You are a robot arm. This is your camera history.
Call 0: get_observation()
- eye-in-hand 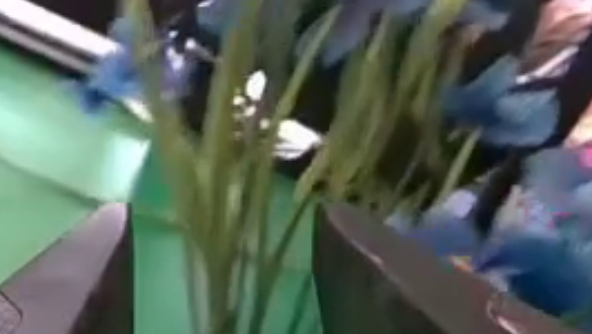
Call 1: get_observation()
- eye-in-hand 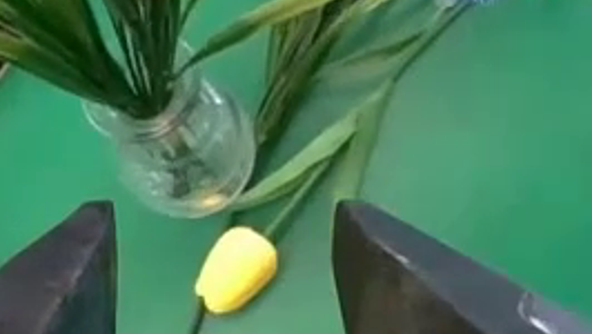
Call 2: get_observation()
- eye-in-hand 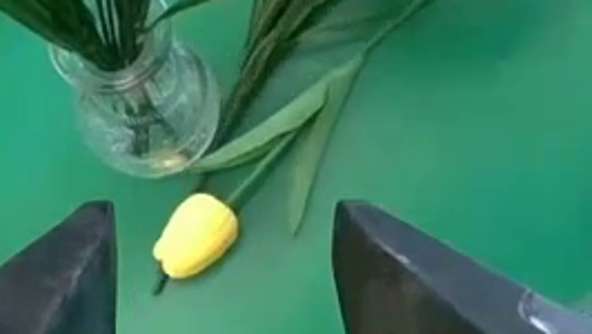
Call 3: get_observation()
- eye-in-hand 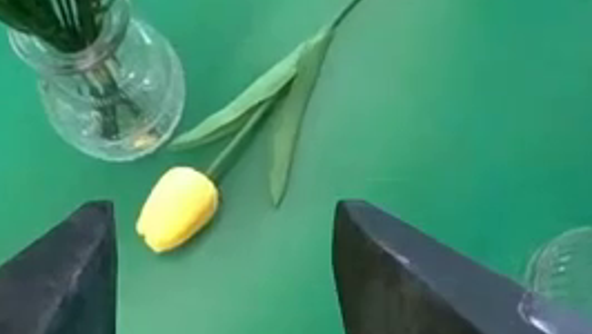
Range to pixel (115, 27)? 27.8 cm
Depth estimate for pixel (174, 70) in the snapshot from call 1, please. 27.6 cm
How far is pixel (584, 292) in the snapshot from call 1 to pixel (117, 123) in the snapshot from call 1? 24.4 cm
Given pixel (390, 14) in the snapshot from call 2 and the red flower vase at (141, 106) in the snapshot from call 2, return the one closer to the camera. the red flower vase at (141, 106) in the snapshot from call 2
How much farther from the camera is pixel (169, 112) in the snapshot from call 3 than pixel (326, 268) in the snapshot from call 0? 26.7 cm
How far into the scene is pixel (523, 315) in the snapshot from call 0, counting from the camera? 7.6 cm
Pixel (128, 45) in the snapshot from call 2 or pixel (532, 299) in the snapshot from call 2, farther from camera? pixel (128, 45) in the snapshot from call 2
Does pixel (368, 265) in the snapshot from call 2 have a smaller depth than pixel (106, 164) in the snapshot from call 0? yes
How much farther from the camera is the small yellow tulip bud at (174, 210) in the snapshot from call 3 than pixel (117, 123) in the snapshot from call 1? 7.4 cm
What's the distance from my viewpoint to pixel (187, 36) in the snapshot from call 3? 41.2 cm
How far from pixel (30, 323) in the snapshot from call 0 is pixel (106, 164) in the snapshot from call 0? 62.4 cm
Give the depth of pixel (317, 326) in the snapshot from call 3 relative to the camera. 37.8 cm
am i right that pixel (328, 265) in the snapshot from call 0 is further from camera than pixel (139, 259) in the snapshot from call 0 no
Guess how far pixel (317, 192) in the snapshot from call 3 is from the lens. 39.4 cm
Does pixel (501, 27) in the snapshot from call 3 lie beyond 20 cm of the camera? yes
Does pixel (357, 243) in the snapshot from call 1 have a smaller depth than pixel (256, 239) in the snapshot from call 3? yes
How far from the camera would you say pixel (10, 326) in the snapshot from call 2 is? 6.4 cm
